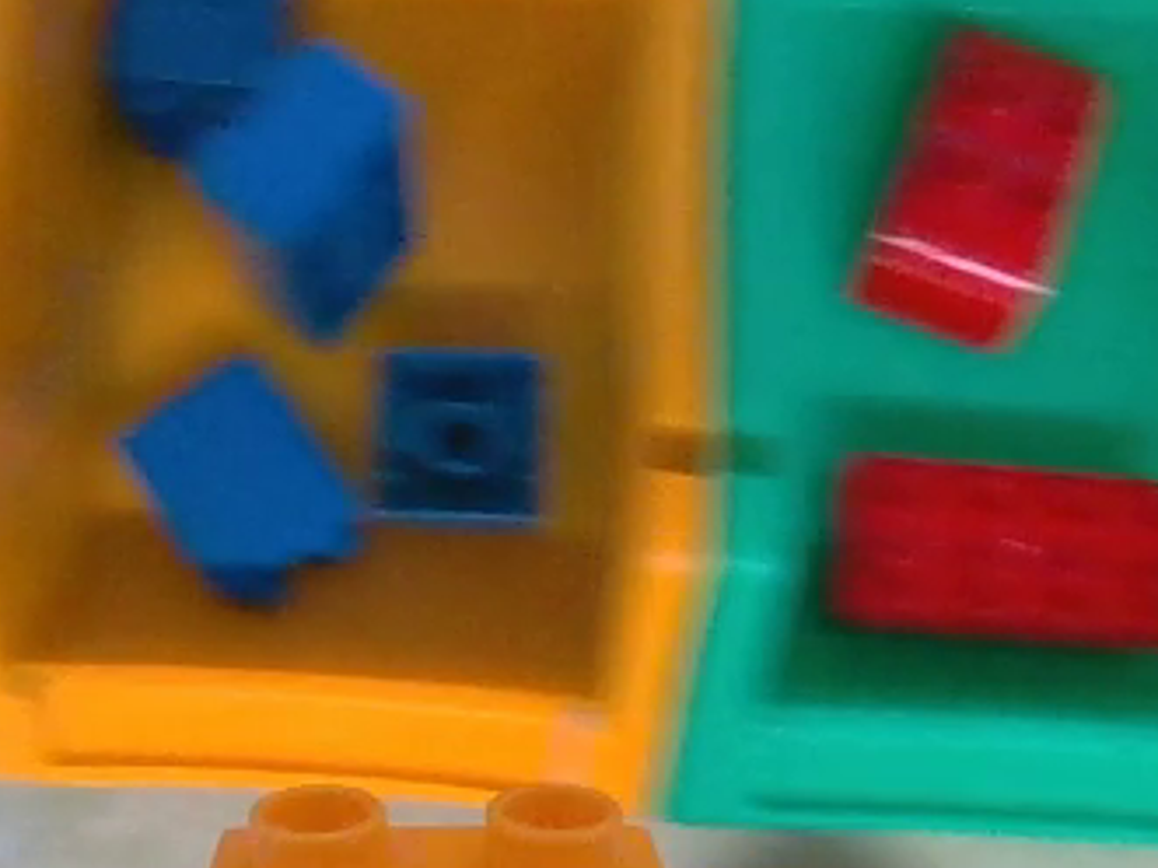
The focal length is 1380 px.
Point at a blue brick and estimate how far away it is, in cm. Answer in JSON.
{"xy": [463, 411], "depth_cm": 25.6}
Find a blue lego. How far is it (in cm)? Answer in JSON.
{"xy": [253, 498], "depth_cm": 26.0}
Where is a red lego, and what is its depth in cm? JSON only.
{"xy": [1005, 134], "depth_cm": 26.3}
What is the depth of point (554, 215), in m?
0.28
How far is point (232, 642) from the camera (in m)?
0.27
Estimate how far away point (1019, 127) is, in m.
0.26
